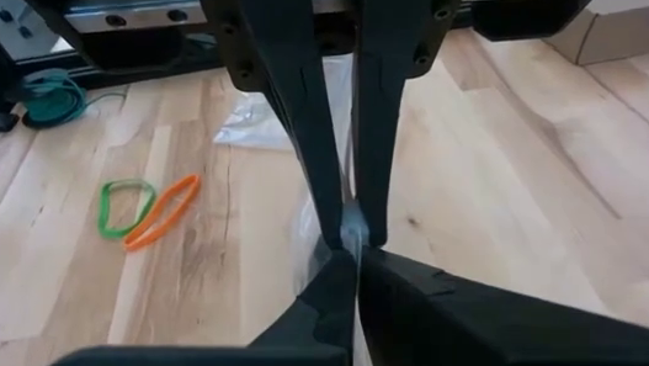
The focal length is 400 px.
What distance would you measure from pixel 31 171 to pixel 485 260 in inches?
16.21

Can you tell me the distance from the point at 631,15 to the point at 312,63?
16.50 inches

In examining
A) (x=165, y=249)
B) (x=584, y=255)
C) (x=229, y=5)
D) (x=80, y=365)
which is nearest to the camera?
(x=80, y=365)

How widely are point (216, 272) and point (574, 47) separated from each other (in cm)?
40.6

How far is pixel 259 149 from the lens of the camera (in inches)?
14.42

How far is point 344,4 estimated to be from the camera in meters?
0.127

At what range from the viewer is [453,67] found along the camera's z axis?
432mm

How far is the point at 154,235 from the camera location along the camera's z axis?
0.304 metres

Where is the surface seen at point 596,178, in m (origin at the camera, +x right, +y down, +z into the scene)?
(0.209, -0.004, 0.308)

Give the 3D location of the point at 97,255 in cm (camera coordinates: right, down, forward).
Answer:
(-17.4, 5.6, 29.8)

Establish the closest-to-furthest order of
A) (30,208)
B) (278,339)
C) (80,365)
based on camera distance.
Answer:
1. (80,365)
2. (278,339)
3. (30,208)

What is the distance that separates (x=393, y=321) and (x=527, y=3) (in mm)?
147

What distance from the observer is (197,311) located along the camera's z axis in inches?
10.22

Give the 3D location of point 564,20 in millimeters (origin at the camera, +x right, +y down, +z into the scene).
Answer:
(92, -62, 154)

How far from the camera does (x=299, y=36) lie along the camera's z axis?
0.111m

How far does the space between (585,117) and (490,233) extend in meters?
0.166

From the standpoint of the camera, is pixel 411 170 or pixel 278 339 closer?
pixel 278 339

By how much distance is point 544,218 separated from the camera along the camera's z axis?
286 mm

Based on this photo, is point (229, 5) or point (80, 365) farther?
point (229, 5)

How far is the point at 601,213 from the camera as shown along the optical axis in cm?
28.6

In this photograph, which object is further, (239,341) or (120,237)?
(120,237)

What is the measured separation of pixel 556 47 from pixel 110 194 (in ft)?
1.547

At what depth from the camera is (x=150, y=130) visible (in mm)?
404
